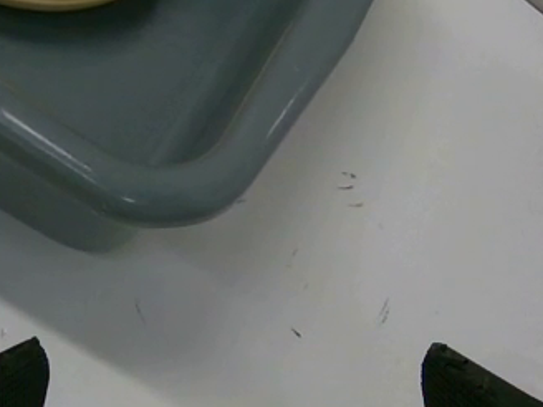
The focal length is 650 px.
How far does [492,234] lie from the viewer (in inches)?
19.08

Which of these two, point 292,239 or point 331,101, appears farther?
point 331,101

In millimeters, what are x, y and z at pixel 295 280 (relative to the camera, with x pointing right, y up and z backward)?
(15, -48, -401)

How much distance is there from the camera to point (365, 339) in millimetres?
403

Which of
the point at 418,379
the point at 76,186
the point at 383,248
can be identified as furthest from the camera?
the point at 383,248

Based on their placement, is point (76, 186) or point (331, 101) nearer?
point (76, 186)

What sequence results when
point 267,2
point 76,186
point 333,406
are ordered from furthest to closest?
point 267,2, point 333,406, point 76,186

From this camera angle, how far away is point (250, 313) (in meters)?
0.38

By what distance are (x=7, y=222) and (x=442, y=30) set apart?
1.262 ft

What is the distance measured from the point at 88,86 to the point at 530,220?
33.9 centimetres

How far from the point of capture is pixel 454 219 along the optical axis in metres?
0.47

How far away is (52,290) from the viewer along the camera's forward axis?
1.112 ft

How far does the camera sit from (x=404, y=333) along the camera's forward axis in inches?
16.41

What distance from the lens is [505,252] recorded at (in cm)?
48.2

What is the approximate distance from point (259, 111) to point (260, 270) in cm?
16.1

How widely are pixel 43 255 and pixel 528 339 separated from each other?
1.089ft

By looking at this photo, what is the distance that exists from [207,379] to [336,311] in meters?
0.10

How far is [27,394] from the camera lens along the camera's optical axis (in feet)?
0.43

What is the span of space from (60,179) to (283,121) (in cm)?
8.8

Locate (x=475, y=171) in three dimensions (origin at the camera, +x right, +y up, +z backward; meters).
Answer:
(0.156, 0.024, -0.505)

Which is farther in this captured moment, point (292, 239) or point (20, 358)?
point (292, 239)

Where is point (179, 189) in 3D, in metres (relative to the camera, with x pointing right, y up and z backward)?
(-0.032, 0.005, -0.230)

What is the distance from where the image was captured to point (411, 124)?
497 millimetres
